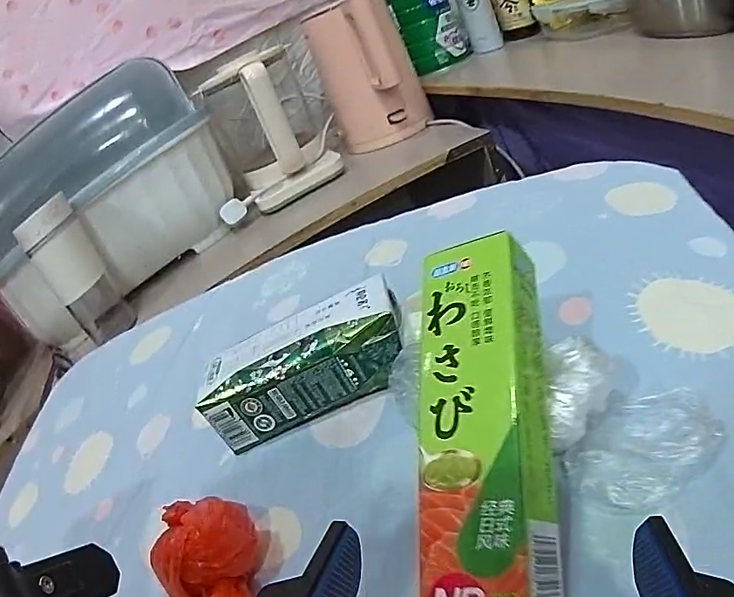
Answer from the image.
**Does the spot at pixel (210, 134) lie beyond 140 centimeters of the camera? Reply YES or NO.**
NO

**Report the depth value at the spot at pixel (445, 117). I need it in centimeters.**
I'd estimate 83.9 centimeters.

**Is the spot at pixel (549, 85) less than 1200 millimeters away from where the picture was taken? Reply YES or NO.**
YES

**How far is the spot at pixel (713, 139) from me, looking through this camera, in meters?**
0.449 meters.

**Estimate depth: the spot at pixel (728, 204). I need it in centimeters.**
Somewhere near 47.6 centimeters.

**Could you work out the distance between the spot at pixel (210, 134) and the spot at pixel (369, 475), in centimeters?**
approx 62.7 centimeters

